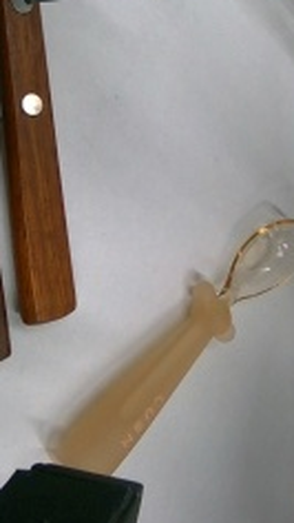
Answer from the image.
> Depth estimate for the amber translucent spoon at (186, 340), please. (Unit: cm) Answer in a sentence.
Along the camera's viewing axis, the amber translucent spoon at (186, 340) is 18 cm out.
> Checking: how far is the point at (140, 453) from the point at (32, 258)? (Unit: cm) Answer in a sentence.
The segment joining the point at (140, 453) and the point at (32, 258) has a length of 9 cm.
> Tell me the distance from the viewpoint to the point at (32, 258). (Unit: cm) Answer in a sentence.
The z-distance from the camera to the point at (32, 258) is 13 cm.
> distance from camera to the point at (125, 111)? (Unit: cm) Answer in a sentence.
From the lens, the point at (125, 111) is about 16 cm away.
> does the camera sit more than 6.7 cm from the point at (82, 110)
yes
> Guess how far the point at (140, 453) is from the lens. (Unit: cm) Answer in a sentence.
From the viewpoint of this photo, the point at (140, 453) is 19 cm away.
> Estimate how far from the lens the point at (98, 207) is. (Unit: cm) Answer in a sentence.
The z-distance from the camera to the point at (98, 207) is 16 cm.
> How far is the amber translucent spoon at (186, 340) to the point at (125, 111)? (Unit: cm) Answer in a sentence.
Between the amber translucent spoon at (186, 340) and the point at (125, 111), the distance is 8 cm.
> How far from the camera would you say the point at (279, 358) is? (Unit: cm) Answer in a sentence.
The point at (279, 358) lies at roughly 23 cm from the camera.
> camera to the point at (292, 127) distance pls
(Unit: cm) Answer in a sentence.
The point at (292, 127) appears at a camera distance of 21 cm.
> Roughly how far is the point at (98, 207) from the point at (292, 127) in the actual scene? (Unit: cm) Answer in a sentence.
The distance separating the point at (98, 207) and the point at (292, 127) is roughly 11 cm.
